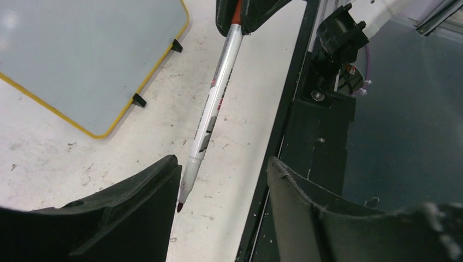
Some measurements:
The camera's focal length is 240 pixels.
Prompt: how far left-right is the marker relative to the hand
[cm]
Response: right by 0.7 centimetres

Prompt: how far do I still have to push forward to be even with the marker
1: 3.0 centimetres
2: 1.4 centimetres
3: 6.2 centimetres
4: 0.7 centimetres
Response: 3

